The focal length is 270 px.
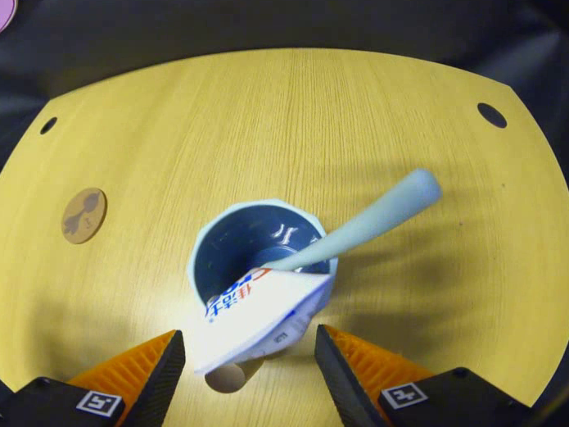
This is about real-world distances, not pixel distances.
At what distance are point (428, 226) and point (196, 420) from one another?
1.016 ft

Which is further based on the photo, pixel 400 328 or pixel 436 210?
pixel 436 210

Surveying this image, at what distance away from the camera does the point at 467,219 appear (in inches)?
8.99

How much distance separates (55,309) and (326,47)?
614 mm

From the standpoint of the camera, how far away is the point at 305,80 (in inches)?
13.09

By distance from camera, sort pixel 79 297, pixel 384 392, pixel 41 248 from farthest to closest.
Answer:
pixel 41 248
pixel 79 297
pixel 384 392

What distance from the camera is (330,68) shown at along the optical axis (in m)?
0.34

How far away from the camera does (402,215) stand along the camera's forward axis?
0.08 metres

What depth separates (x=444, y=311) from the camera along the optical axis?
19.6 cm

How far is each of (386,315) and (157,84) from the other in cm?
49.7

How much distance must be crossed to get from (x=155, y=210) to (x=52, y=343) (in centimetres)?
25.3

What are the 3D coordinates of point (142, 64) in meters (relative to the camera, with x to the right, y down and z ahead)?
(-0.268, -0.349, 0.391)

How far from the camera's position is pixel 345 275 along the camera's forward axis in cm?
22.1

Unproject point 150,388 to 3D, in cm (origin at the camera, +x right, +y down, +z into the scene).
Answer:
(-5.0, 7.8, 7.1)

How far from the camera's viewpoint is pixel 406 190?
77 mm

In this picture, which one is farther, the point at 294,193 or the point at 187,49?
the point at 187,49

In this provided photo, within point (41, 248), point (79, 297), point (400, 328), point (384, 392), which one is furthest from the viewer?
point (41, 248)

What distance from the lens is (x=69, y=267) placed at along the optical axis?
238mm

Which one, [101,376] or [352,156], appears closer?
[101,376]

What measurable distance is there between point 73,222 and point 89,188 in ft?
0.19

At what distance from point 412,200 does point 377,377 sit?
81 millimetres

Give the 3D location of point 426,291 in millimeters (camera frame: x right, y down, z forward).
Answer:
(132, 77, 206)

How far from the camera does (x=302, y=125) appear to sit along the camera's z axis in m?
0.30
